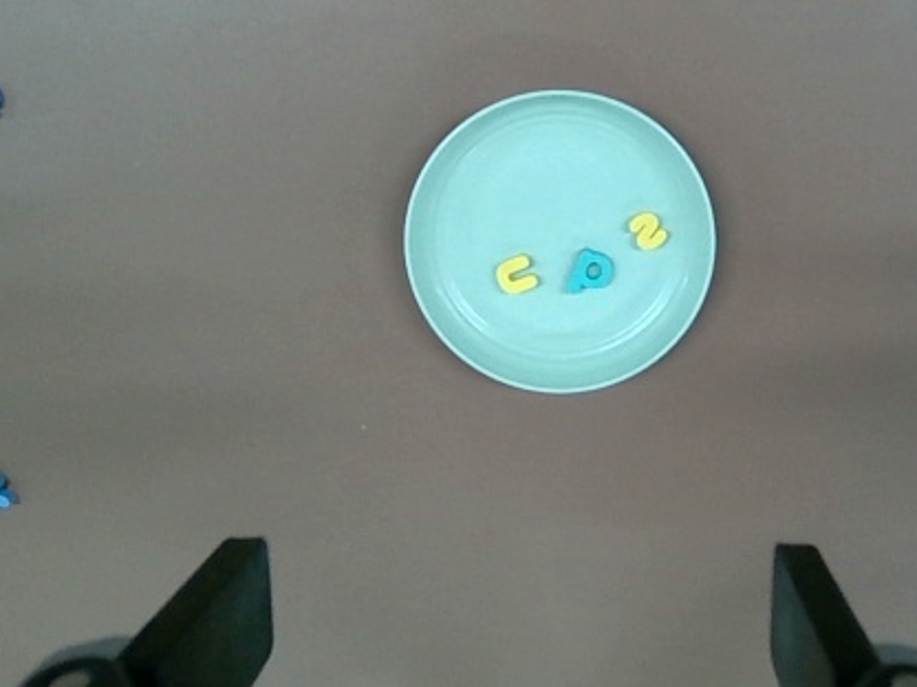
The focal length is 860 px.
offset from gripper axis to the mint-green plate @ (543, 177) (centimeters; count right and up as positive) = [-1.3, 6.2]
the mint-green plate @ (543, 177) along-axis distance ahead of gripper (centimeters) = 40.2
